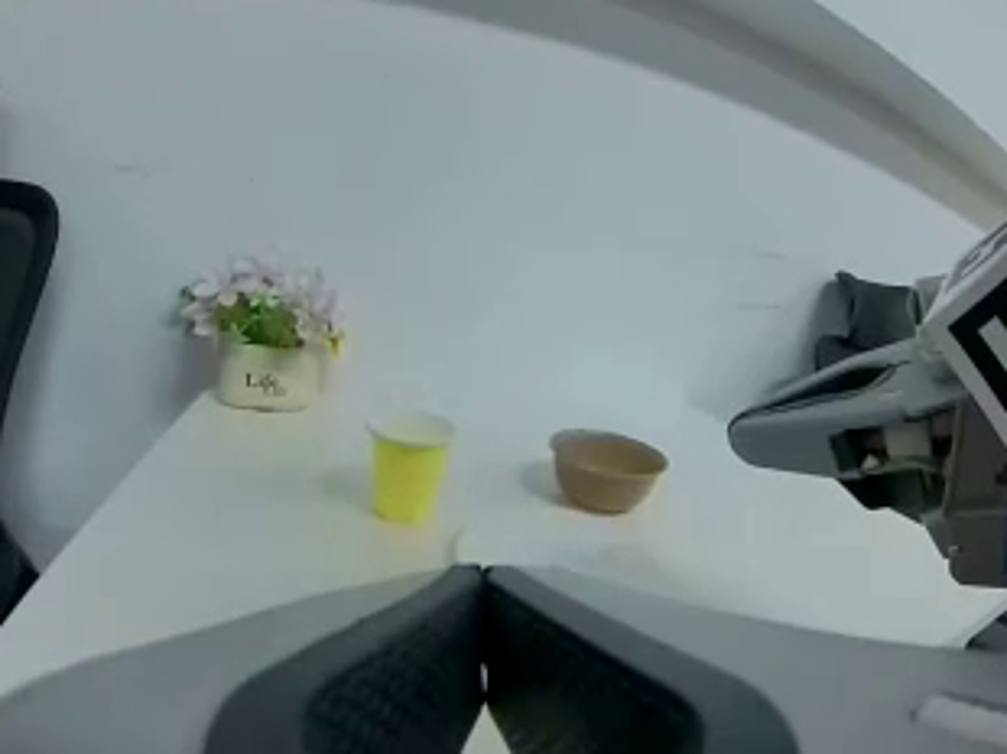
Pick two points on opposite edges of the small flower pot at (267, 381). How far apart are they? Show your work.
Real size ~ 12.3 cm
Opposite edges: (219, 372), (319, 383)
Size in the image = sqrt((319 - 219)**2 + (383 - 372)**2) = 101 px
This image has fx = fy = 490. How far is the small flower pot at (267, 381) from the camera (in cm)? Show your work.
Distance = focal length * real size / size in the image = 490 * 12.3 / 101 = 59.7 cm
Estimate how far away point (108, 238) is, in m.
0.577
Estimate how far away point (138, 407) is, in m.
0.624
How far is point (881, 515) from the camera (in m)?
0.447
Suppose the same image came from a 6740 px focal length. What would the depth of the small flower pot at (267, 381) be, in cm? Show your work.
Distance = focal length * real size / size in the image = 6740 * 12.3 / 101 = 820.8 cm
